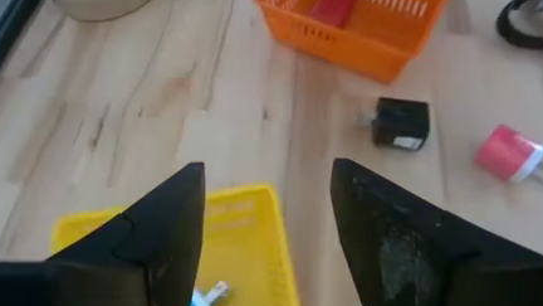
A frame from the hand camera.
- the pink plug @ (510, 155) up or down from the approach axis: Down.
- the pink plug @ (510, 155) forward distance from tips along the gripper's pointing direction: 6.6 in.
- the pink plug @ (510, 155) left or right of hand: Right.
